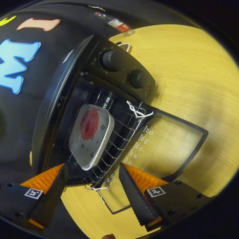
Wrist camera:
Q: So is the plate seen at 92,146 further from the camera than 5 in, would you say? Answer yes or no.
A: yes
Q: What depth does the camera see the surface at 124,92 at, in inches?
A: 7.0 in
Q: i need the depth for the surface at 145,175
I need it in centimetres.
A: 10.9 cm
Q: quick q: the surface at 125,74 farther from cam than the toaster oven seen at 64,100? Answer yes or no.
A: yes
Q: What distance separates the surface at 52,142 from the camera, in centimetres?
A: 12.4 cm
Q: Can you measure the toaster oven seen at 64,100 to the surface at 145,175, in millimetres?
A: 140 mm
